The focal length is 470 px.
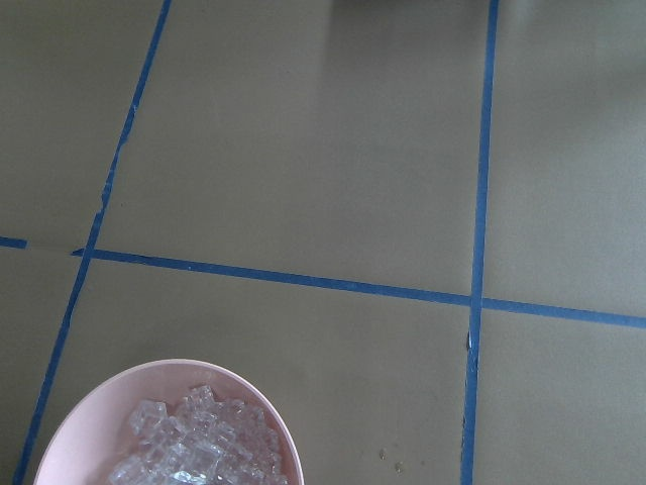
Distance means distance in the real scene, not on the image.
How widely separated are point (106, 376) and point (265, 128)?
0.306m

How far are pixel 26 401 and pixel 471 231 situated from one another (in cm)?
47.1

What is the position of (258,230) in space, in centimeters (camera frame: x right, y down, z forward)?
(-6.9, -1.1, 49.1)

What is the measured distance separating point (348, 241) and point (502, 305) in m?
0.162

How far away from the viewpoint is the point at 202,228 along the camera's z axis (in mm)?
496

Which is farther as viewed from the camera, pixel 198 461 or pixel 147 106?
pixel 147 106

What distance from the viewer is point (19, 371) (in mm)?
463

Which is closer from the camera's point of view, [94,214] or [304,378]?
[304,378]

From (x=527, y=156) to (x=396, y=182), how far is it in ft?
0.465

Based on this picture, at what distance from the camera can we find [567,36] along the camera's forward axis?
1.760 feet

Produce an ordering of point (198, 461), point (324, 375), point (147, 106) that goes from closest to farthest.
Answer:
point (198, 461), point (324, 375), point (147, 106)

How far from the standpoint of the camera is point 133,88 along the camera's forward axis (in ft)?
1.830

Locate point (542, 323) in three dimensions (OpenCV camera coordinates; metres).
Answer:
(0.207, 0.078, 0.442)

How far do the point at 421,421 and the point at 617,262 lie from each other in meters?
0.246

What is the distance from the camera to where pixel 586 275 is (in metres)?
0.453

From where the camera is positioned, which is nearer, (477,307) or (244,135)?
(477,307)

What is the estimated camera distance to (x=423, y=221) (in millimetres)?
481

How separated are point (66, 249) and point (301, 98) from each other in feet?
1.005

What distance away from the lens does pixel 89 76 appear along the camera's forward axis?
56.8 cm

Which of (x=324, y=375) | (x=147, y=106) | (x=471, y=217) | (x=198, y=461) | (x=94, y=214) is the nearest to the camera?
(x=198, y=461)

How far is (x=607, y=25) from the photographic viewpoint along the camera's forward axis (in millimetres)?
537

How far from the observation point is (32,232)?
0.509 meters

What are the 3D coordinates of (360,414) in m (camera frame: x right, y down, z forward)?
(0.034, 0.160, 0.429)
